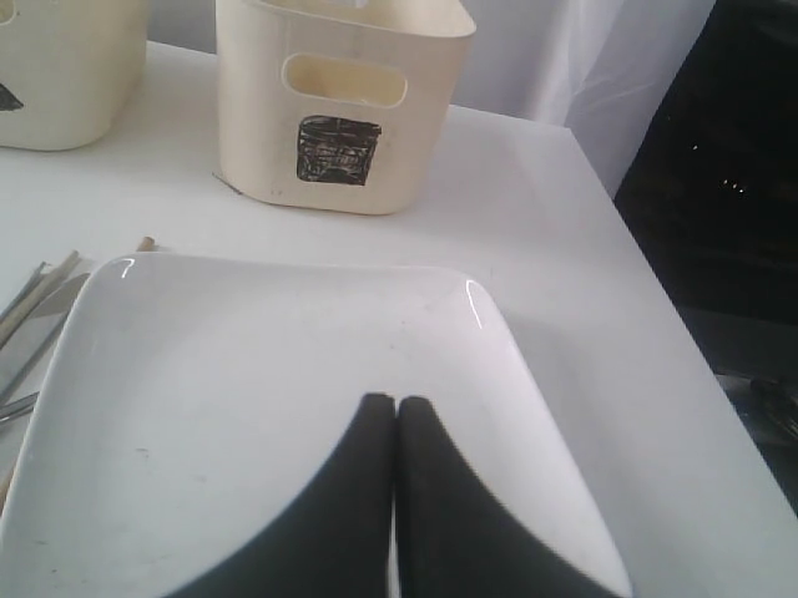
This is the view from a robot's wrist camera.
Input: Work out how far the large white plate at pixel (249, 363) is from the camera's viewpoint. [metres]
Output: 0.344
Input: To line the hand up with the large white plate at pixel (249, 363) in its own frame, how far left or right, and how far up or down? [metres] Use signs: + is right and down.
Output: [-0.080, 0.095]
